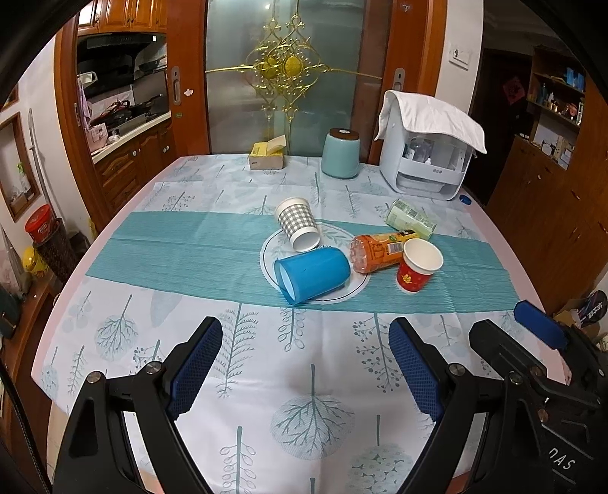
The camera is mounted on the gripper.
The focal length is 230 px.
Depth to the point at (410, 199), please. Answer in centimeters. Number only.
60.9
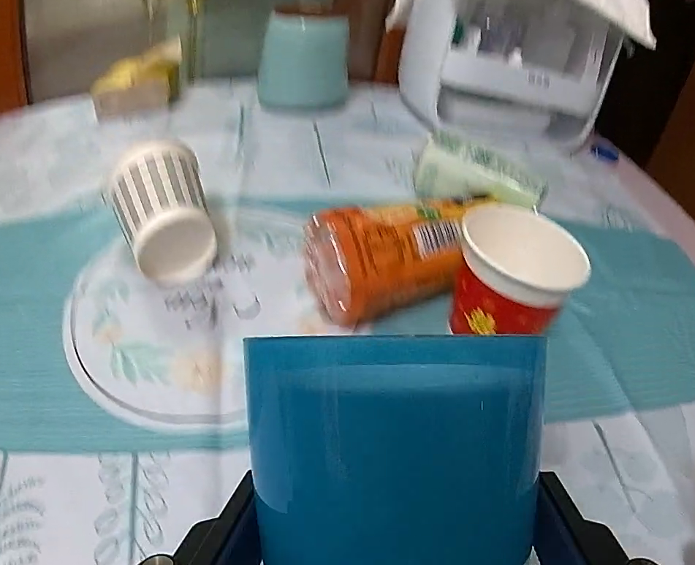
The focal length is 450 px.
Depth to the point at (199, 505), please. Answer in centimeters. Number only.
17.1
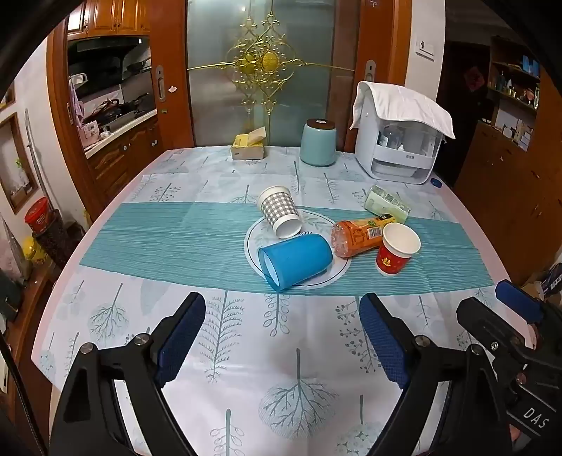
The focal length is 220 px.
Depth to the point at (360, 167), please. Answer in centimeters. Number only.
65.6
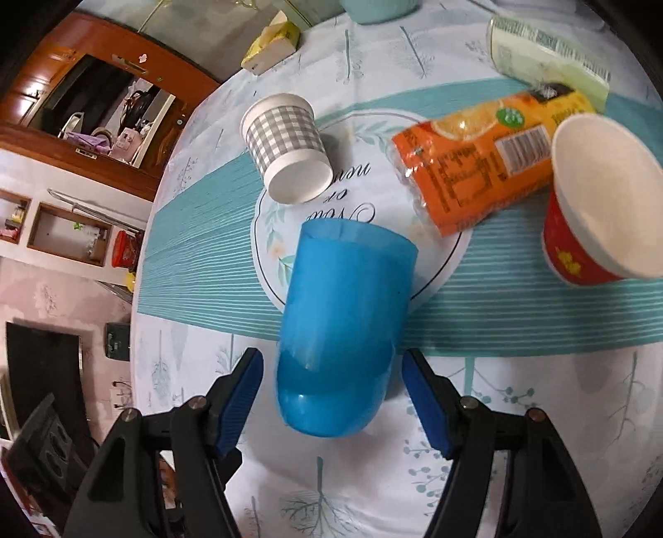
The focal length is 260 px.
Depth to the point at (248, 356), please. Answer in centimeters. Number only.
10.7
